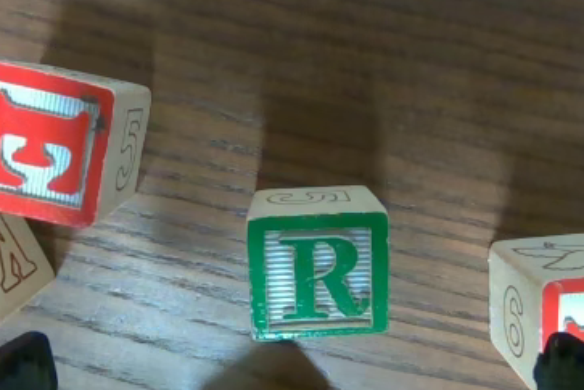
Q1. How far must the end effector travel sideways and vertically to aim directly at the red block near (39,142)? Tell me briefly.
A1. About 5.0cm left and 3.2cm up.

Q2. If I'm looking through this camera, how far away is the red block near (39,142)? Answer in a sentence.
A2. The depth is 10.6cm.

